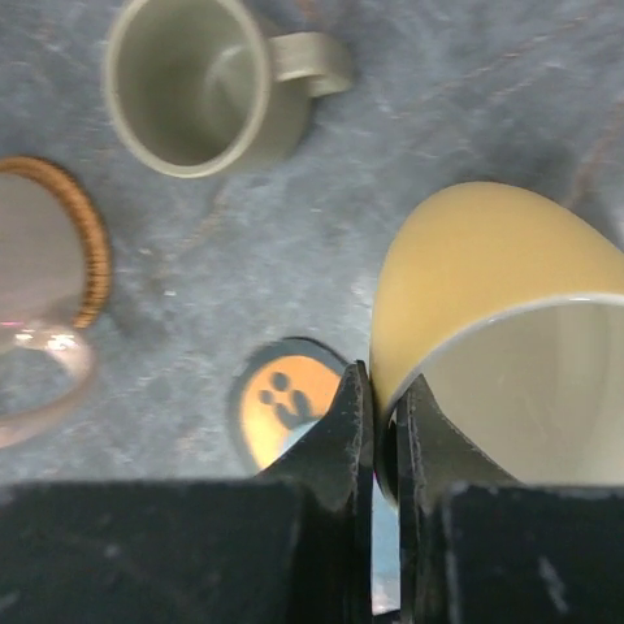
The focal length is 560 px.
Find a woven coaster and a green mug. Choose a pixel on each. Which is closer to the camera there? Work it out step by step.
Woven coaster: at (35, 169), depth ≈ 28.3 cm
Green mug: at (212, 78), depth ≈ 23.9 cm
Depths: 23.9 < 28.3
Closer: green mug
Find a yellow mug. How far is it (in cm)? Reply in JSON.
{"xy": [568, 364], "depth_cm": 17.3}
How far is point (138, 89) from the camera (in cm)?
21.1
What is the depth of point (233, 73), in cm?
23.9
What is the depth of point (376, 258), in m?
0.243
